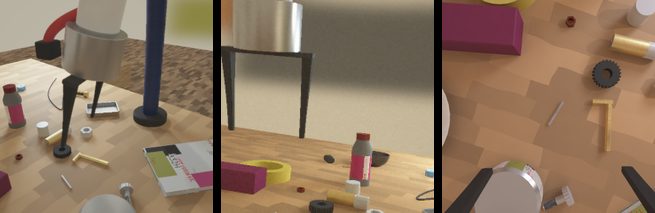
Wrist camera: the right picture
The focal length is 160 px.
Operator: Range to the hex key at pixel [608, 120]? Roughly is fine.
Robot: 22 centimeters.
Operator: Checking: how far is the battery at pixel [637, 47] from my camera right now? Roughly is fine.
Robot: 21 centimeters.
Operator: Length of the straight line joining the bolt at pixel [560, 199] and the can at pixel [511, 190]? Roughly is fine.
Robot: 7 centimeters.
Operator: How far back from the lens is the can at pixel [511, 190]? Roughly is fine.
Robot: 20 centimeters.
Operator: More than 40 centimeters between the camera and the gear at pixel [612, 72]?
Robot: No.
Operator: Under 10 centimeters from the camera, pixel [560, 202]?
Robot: No.
